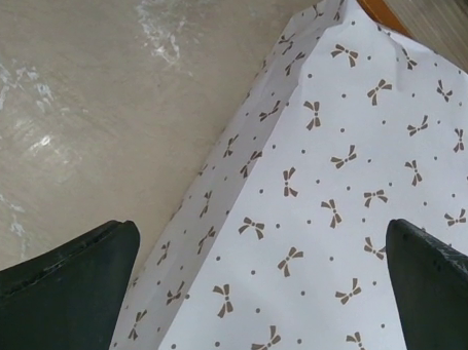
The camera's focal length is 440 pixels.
Input: Tell the distance of the fingers tips to the bow-printed paper bag seen at [369, 139].
Output: Estimated at 15.3 cm.
